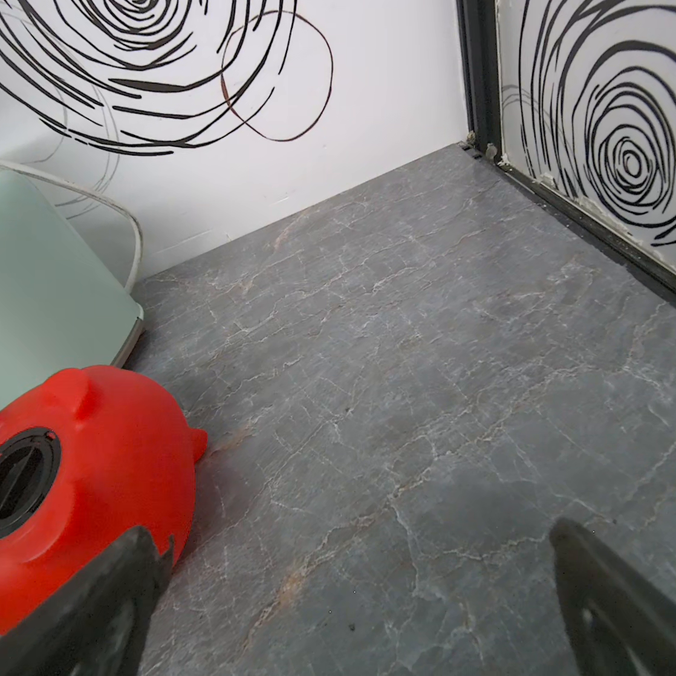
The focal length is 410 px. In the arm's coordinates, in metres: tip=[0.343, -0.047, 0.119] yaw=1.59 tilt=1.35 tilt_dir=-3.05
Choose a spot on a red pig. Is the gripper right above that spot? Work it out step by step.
Red pig: at (54, 502)
Going straight down, the gripper lands at: (437, 666)
Offset right in the image ≈ -0.129 m
Offset up in the image ≈ 0.035 m
Image right, in the arm's axes = (cos(yaw), sin(yaw)) = (cos(1.59), sin(1.59)) = (-0.019, 1.000)
Image up, in the arm's axes = (-sin(yaw), cos(yaw)) = (-1.000, -0.019)
Move = offset right · image right + offset up · image up = -0.129 · (-0.019, 1.000) + 0.035 · (-1.000, -0.019) = (-0.033, -0.130) m
Target = tip + move = (0.343, -0.047) + (-0.033, -0.130) = (0.310, -0.177) m
Distance to move = √((-0.033)² + (-0.130)²) = 0.134 m
Lined up (within 0.02 m)? 0.134 ≥ 0.02, so no
